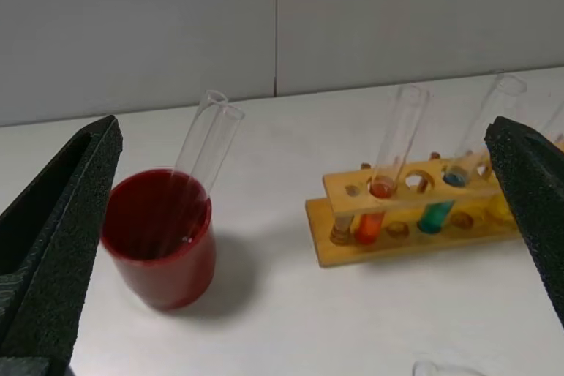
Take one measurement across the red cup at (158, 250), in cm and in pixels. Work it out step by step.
Physical span: about 11.4 cm
Edge pixels: (150, 169), (165, 309)
Span in pixels = sqrt((165 - 150)^2 + (309 - 169)^2) = 141 px
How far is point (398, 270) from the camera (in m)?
0.409
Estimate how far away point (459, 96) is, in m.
0.551
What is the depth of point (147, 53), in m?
0.487
